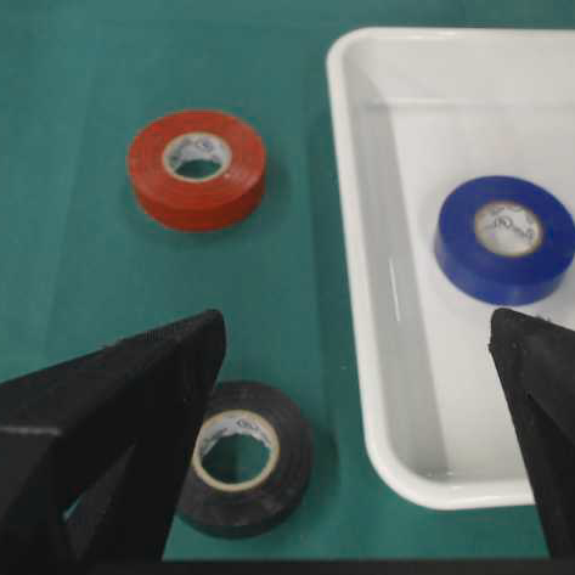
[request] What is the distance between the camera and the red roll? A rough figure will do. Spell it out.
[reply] Forty centimetres.
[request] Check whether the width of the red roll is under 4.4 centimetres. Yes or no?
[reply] No.
